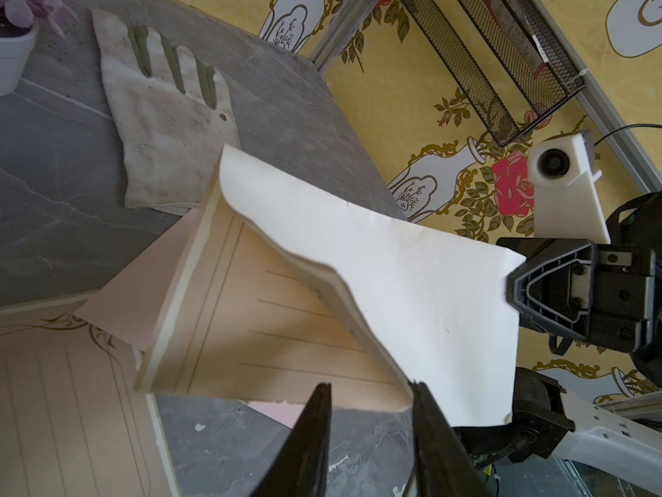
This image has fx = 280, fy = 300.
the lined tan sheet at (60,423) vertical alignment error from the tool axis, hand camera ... Down 79 mm.
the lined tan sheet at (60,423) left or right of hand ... Left.
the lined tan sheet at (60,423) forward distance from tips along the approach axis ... 40 mm.
